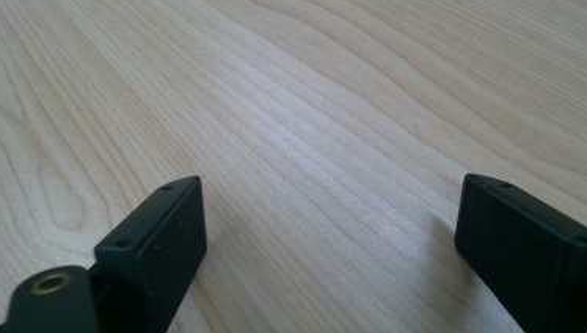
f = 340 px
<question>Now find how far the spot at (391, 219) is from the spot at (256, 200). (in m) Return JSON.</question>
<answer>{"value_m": 0.04}</answer>
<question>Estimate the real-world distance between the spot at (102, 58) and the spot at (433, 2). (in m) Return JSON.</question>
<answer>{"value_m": 0.15}</answer>
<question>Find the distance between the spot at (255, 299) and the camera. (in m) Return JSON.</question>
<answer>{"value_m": 0.09}</answer>
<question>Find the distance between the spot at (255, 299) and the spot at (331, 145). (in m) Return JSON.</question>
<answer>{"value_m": 0.06}</answer>
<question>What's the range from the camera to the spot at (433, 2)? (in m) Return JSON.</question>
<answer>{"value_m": 0.16}</answer>
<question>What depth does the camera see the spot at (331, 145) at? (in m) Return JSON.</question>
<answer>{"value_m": 0.12}</answer>
